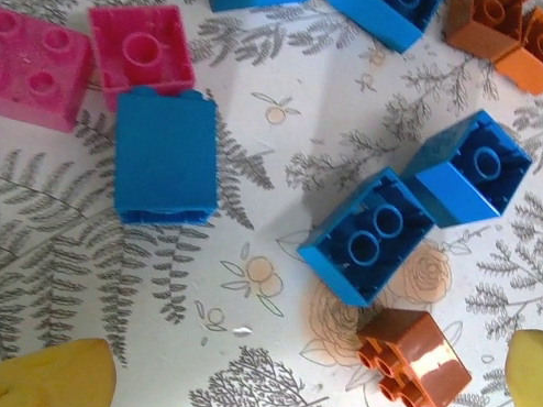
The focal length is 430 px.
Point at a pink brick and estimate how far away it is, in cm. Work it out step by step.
Pixel: (28, 69)
Opposite edges: (11, 118), (42, 21)
Size in the image = sqrt((42 - 11)^2 + (118 - 21)^2) = 102 px
Physical size ≈ 3.5 cm
Depth = focal length * physical size / size in the image = 430 * 3.5 / 102 = 14.8 cm
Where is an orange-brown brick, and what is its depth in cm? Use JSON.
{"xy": [406, 347], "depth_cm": 15.2}
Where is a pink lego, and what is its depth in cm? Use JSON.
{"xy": [140, 47], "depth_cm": 15.5}
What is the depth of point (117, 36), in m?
0.152
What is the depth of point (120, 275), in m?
0.155
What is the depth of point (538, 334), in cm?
8.5
